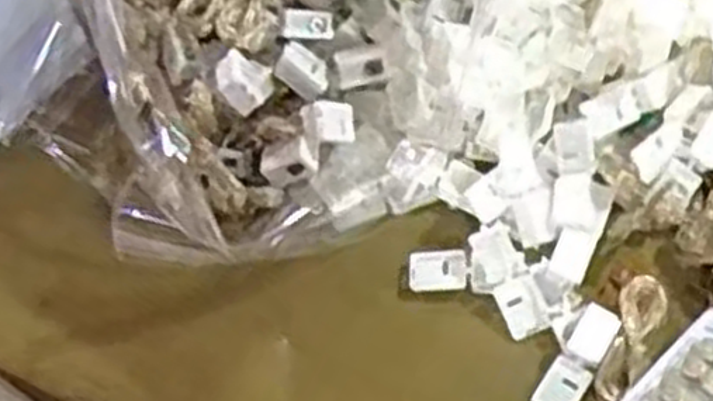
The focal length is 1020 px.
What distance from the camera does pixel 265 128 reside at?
1.615 ft

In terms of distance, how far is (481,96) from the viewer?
0.51 metres

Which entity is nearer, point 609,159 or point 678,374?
point 678,374

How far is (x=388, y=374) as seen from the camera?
472mm

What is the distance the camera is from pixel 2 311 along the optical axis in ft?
1.63

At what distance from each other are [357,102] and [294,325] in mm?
126

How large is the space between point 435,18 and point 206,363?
21.1cm

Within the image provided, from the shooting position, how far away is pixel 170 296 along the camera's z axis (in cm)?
50.1

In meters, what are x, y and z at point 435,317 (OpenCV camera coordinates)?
(0.038, 0.056, 0.484)

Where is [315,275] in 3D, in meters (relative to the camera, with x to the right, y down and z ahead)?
(-0.019, 0.036, 0.498)

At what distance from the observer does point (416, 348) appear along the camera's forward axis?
47.6cm

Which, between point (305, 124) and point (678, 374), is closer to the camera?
point (678, 374)

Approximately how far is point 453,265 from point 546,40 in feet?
0.41

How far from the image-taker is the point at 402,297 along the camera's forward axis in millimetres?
489

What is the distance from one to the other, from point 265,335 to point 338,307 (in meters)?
0.04

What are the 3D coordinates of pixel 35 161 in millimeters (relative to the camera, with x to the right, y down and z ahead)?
(-160, -19, 538)

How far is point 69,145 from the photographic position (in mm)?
516

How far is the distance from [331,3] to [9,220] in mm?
192

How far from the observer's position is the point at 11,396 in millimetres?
1191

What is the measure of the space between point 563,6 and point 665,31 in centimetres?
5.7
